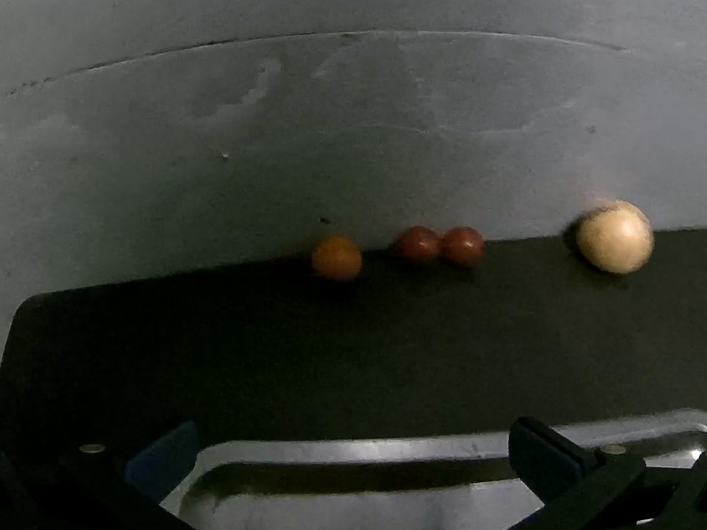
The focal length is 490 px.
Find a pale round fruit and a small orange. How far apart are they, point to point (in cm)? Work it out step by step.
Pale round fruit: pixel (614, 238), depth ~ 24.3 cm
Small orange: pixel (338, 255), depth ~ 25.4 cm
Gap across the image ~ 15.4 cm
Depth gap = 25.4 - 24.3 = 1.1 cm
Straight-line distance = sqrt(gap across the image**2 + depth gap**2) = sqrt(15.4**2 + 1.1**2) = 15.4 cm
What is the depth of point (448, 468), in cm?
19.3
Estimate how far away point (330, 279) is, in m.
0.259
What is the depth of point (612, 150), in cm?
24.1
